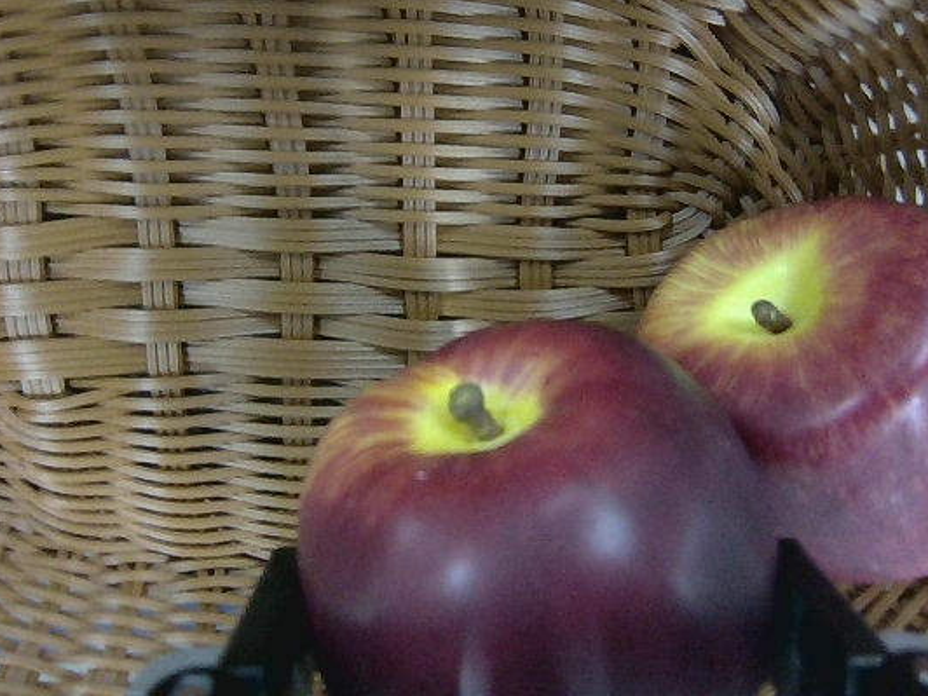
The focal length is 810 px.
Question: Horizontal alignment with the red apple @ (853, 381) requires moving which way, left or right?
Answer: Right.

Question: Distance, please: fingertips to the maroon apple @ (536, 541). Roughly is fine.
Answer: 0.05 m.

